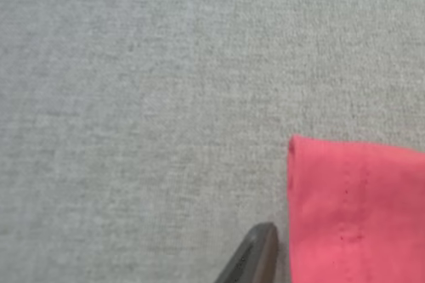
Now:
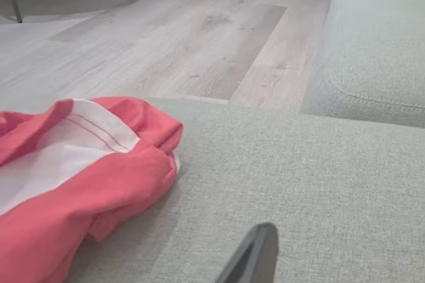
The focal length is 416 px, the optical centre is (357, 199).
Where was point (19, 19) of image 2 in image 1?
out of view
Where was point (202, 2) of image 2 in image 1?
out of view
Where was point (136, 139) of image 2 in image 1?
out of view
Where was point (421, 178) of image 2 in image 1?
out of view
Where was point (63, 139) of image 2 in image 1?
out of view
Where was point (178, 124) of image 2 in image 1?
out of view
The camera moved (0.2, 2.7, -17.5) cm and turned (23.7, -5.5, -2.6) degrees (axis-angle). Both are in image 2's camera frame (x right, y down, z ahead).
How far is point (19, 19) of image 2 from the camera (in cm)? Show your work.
Match in image 1: out of view, so can't triangulate
Estimated depth ≈ 152.1 cm
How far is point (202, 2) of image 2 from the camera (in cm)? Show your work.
Match in image 1: out of view, so can't triangulate
Estimated depth ≈ 209.6 cm
